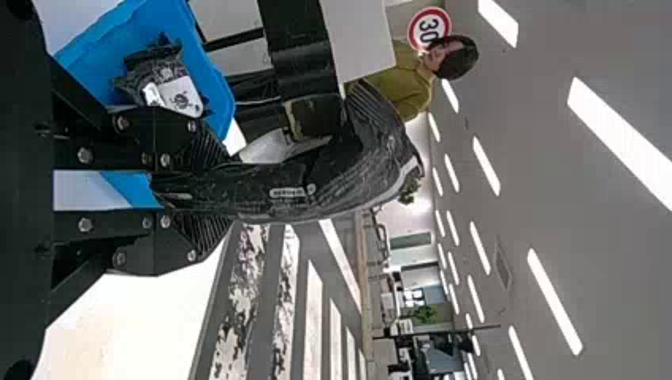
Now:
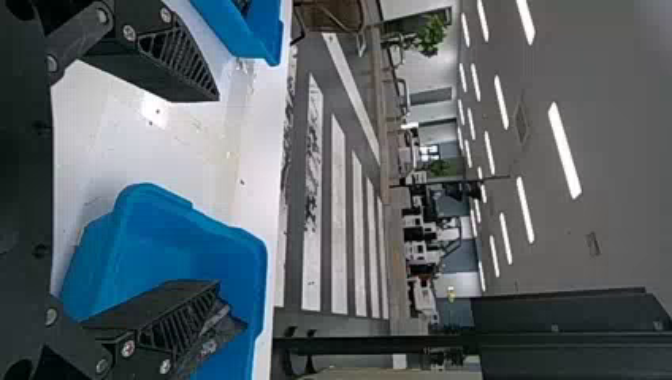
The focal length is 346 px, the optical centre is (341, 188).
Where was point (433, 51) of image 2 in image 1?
[409, 199]
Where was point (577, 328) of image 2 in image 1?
out of view
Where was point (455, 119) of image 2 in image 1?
[437, 263]
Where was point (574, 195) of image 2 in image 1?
[575, 351]
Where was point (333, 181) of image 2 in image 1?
[307, 334]
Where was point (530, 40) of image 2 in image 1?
[496, 191]
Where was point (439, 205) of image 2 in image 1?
[429, 358]
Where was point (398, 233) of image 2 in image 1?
out of view
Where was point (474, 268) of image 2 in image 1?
out of view
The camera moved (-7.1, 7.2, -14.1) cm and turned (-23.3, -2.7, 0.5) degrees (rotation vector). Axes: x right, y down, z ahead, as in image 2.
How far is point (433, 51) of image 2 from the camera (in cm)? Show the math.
Match in image 1: (409, 199)
Lens distortion: small
Corrected for the turn = (409, 199) rotated by (23.3, 2.7, -0.5) degrees = (432, 50)
Shift in x = 432 - 433 = -1 px, too small to triangulate
Depth ~ 749.9 cm
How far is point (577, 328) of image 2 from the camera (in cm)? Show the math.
Match in image 1: out of view, so can't triangulate
Depth ~ 136.9 cm
